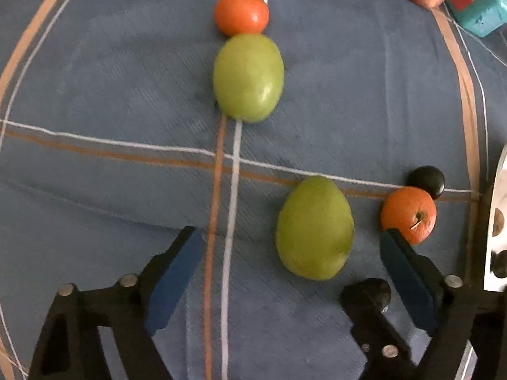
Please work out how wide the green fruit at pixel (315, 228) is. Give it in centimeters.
3.9
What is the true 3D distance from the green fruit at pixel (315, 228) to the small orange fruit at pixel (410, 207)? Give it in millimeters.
62
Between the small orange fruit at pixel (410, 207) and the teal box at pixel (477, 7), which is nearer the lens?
small orange fruit
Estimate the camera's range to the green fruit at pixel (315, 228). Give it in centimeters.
10.9
